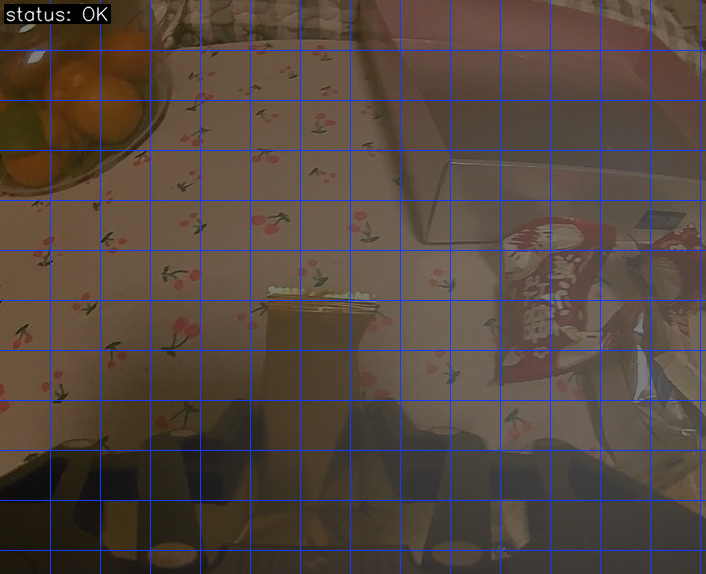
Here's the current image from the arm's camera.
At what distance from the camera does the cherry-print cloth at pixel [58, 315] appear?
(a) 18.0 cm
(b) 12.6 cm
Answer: a
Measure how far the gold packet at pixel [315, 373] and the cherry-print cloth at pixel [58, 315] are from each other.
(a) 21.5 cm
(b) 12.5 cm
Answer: b
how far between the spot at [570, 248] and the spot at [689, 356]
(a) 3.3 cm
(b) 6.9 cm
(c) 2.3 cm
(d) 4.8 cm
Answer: b
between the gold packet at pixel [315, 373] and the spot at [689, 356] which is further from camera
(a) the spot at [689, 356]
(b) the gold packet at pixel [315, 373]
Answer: a
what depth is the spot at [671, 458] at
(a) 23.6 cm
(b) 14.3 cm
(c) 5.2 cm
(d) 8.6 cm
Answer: b
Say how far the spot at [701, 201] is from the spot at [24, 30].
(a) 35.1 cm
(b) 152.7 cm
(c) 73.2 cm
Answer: a
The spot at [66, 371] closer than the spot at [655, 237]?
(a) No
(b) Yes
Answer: b
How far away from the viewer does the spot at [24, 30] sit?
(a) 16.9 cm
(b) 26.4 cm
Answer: a
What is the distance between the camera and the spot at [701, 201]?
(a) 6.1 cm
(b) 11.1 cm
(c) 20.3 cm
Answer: c
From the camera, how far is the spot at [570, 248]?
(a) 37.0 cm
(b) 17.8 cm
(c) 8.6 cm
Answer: b
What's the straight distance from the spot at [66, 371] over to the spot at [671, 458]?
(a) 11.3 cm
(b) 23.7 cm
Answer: b
